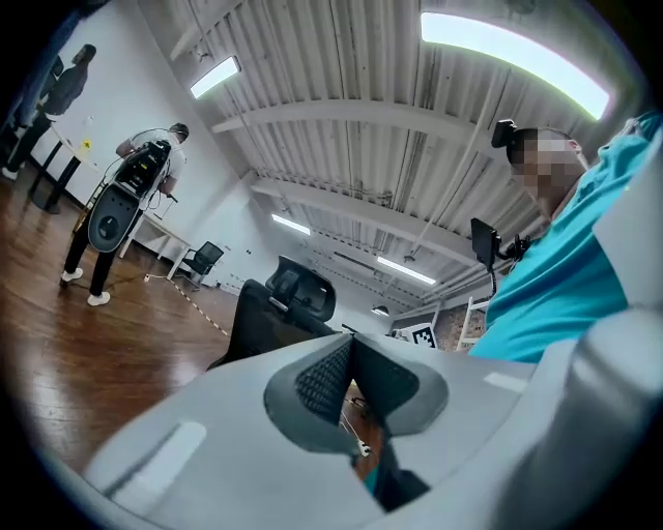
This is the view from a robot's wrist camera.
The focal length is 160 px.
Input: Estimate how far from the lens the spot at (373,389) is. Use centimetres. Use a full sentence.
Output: The spot at (373,389) lies at roughly 7.6 cm from the camera.
